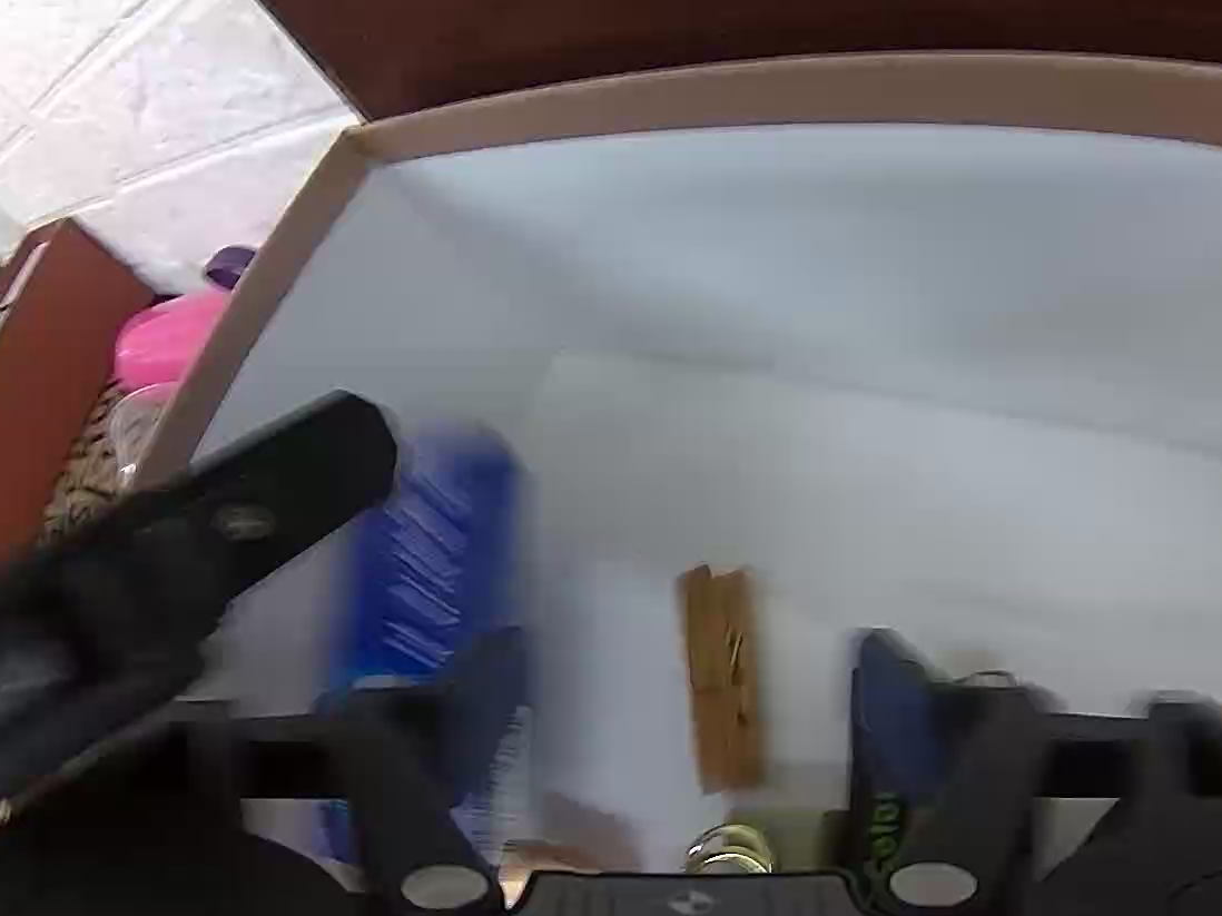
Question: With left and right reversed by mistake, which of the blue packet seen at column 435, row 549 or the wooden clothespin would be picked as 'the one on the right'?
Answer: the blue packet

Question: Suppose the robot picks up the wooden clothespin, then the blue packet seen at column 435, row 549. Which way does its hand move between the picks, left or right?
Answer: left

